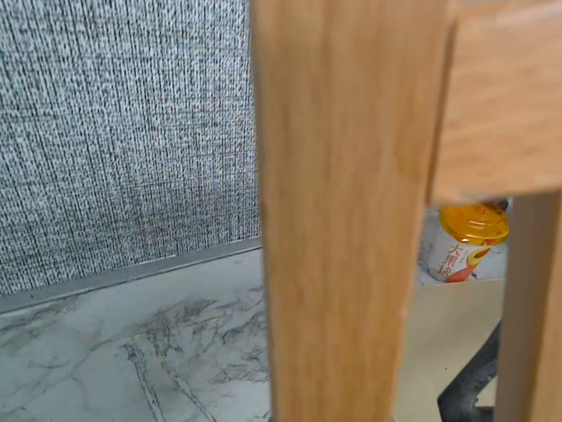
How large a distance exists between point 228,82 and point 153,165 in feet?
0.415

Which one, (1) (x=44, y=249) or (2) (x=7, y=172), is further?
(1) (x=44, y=249)

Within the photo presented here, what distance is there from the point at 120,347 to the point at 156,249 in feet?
0.464

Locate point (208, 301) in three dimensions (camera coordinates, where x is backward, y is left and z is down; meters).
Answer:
(-0.443, 0.083, 0.103)

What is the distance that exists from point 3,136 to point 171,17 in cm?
18.9

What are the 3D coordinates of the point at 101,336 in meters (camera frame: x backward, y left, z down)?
(-0.398, 0.186, 0.124)

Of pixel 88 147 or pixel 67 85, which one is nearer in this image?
pixel 67 85

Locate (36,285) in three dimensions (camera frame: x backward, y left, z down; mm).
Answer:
(-453, 283, 83)

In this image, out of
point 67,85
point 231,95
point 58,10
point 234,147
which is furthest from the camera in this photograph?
point 234,147

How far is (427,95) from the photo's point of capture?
0.041m

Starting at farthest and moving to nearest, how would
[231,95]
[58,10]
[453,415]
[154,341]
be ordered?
[231,95]
[154,341]
[58,10]
[453,415]

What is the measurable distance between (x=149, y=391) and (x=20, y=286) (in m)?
0.209

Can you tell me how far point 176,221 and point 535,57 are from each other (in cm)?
48.9

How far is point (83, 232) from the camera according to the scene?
0.451 meters

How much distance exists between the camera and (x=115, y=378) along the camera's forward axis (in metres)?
0.365

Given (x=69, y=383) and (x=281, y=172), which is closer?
(x=281, y=172)

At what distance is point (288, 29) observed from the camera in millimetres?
40

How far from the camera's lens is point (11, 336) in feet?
1.274

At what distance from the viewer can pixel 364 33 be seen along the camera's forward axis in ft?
0.130

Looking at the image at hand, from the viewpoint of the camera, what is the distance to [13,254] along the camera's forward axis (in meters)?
0.429

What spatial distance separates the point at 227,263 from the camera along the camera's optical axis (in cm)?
49.1

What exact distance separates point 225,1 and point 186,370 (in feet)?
1.159

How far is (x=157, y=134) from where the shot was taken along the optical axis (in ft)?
1.406
